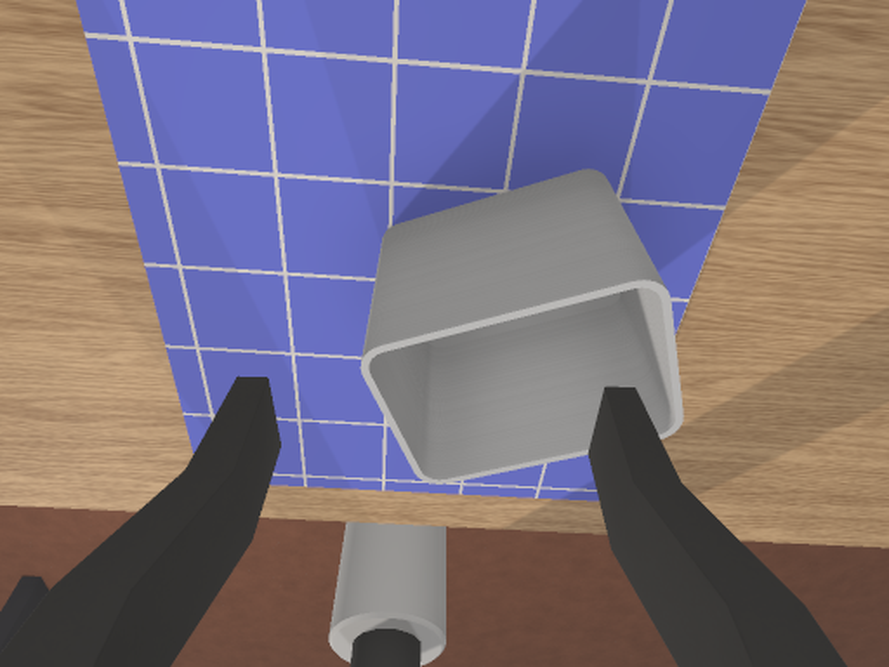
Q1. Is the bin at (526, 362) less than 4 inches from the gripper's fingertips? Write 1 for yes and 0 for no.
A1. 0

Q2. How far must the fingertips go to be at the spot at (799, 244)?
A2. 8.8 inches

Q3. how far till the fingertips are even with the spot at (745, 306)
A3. 5.8 inches

